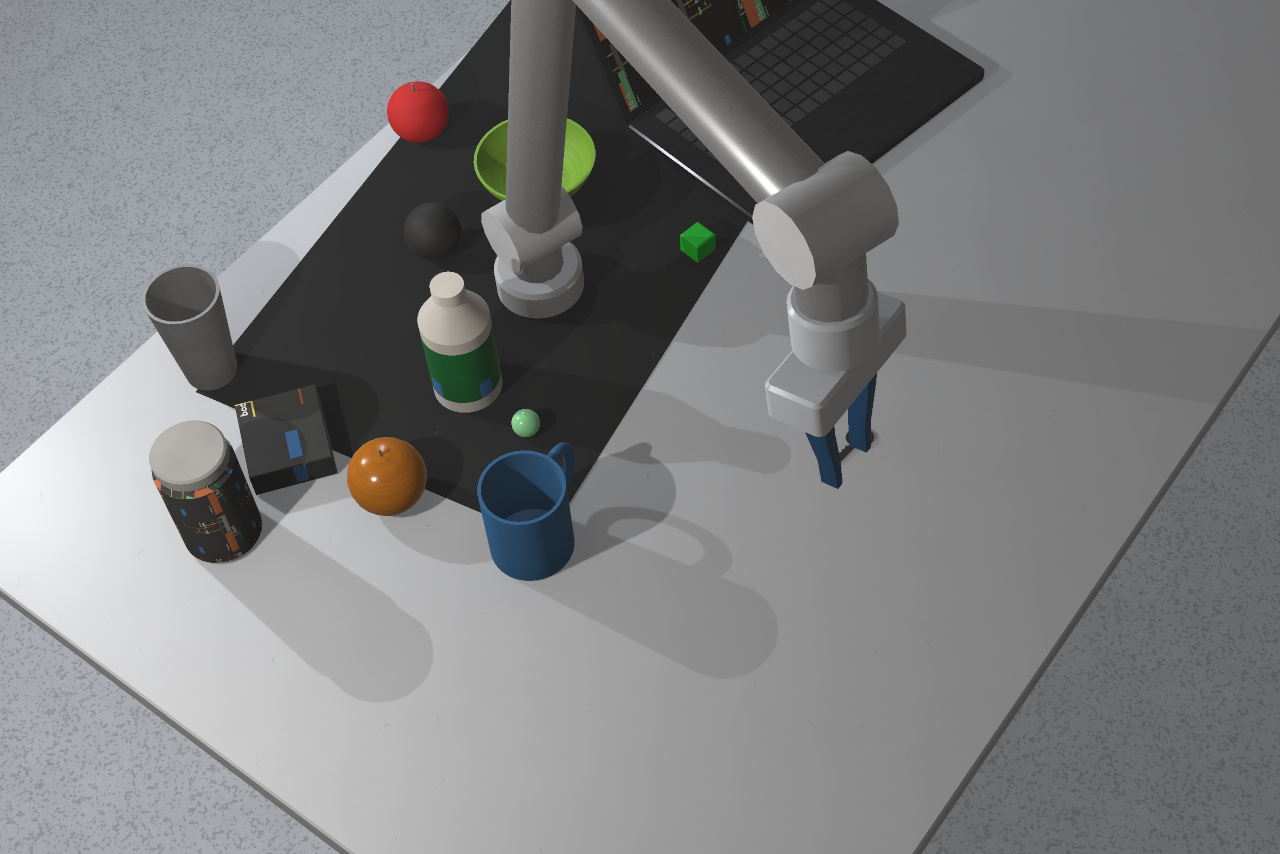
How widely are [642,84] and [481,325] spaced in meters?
0.40

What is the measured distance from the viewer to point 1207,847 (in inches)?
78.79

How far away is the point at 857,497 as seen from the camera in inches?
61.41

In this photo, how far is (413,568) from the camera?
1540 millimetres

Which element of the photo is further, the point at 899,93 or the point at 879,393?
the point at 899,93

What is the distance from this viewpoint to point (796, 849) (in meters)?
1.37

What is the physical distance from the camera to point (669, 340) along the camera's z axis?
1671 mm

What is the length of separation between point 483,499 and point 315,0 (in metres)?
1.67

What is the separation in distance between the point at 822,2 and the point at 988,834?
0.96m

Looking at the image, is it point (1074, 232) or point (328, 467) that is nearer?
point (328, 467)

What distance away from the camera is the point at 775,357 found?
5.428 ft

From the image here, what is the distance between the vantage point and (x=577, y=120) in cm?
184.7

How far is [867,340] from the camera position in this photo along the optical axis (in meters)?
1.20

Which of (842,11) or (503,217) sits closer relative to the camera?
(503,217)

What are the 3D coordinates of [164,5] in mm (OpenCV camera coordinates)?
(-789, -699, 2925)

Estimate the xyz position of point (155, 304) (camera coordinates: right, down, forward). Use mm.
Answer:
(-441, -112, 1606)

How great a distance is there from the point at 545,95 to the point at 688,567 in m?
0.42
